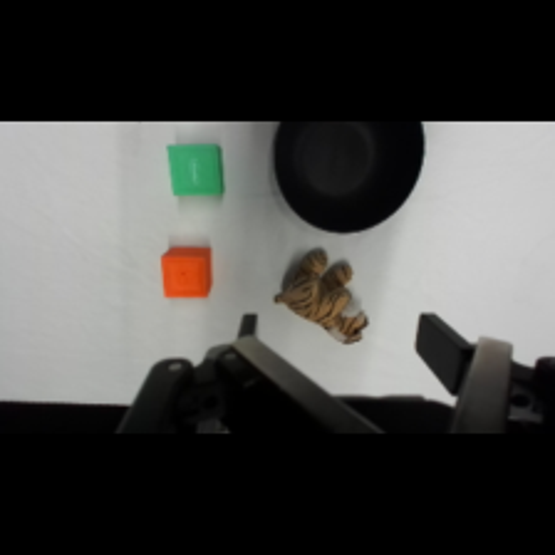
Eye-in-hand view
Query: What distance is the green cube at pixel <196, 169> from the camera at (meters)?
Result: Approximately 0.34 m.
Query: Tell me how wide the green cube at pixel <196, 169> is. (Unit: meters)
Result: About 0.06 m.
